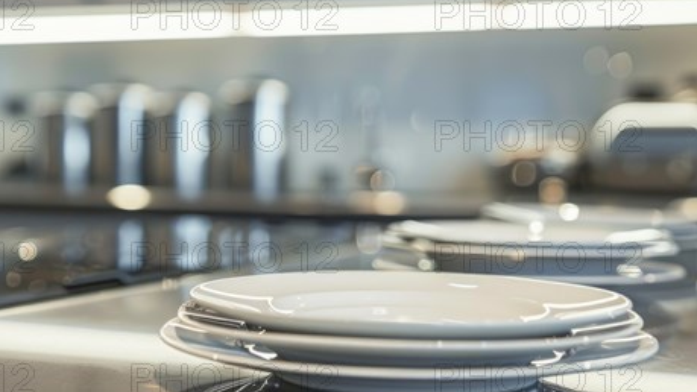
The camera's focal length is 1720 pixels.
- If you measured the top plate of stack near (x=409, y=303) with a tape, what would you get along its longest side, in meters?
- My estimate is 0.253 meters.
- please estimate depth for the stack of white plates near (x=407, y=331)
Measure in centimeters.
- 87.0 centimeters from the camera.
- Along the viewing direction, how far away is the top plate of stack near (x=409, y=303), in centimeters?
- Looks like 105.1 centimeters.
